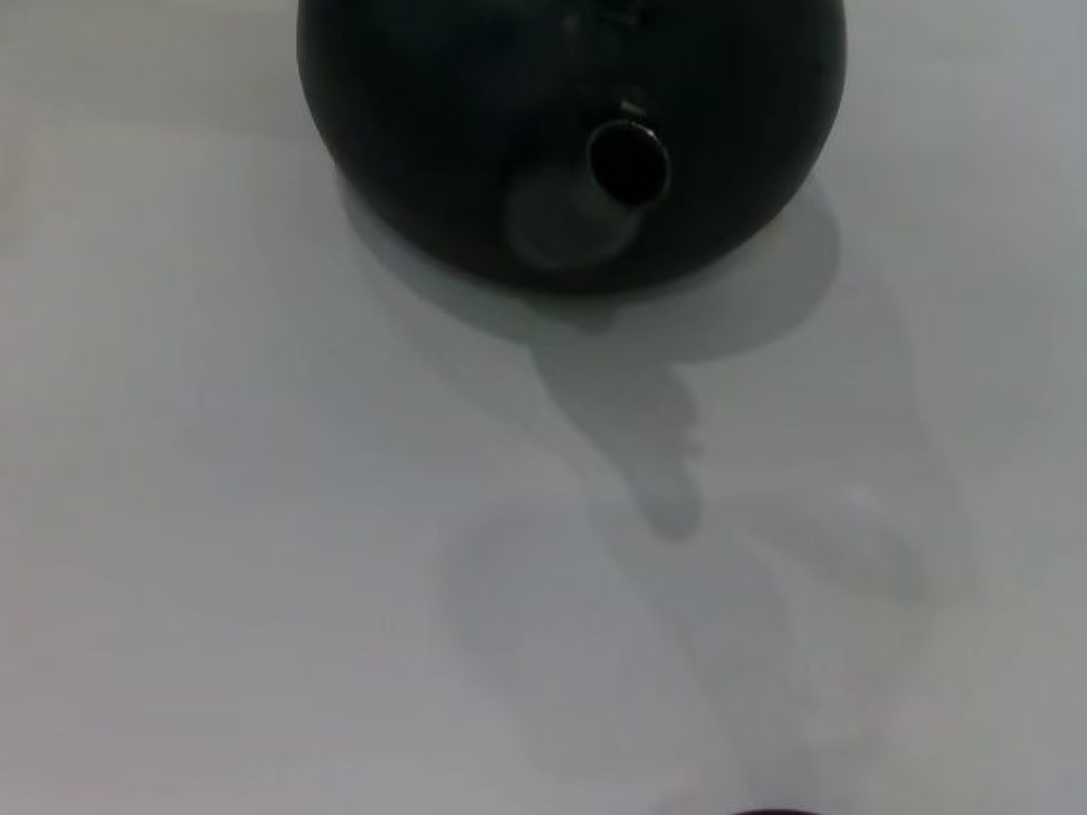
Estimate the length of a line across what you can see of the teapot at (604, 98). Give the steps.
True size ≈ 12.5 cm
Edges: (306, 98), (840, 98)
Size in the image = 840 - 306 = 534 px
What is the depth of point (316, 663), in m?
0.216
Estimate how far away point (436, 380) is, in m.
0.267
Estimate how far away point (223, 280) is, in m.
0.278
